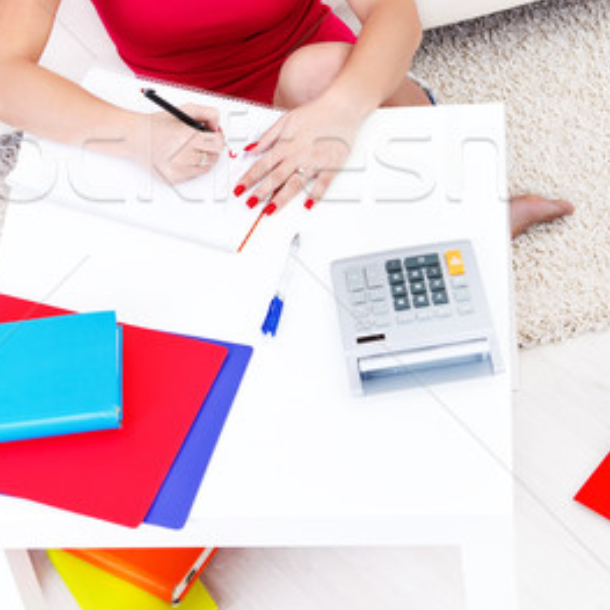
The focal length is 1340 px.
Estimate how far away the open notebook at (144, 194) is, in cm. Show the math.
Edges: (16, 156), (264, 215)
Actual size ≈ 26.1 cm
Size in the image = √((264 − 16)² + (215 − 156)²) = 255 px
Depth = focal length × actual size / size in the image = 1340 × 26.1 / 255 = 137.2 cm
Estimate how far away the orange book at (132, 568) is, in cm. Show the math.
Edges: (67, 553), (213, 550)
Actual size ≈ 15.8 cm
Size in the image = √((213 − 67)² + (553 − 550)²) = 146 px
Depth = focal length × actual size / size in the image = 1340 × 15.8 / 146 = 145.0 cm
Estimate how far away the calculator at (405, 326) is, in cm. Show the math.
Edges: (339, 330), (487, 303)
Actual size ≈ 13.1 cm
Size in the image = √((487 − 339)² + (330 − 303)²) = 150 px
Depth = focal length × actual size / size in the image = 1340 × 13.1 / 150 = 117.0 cm
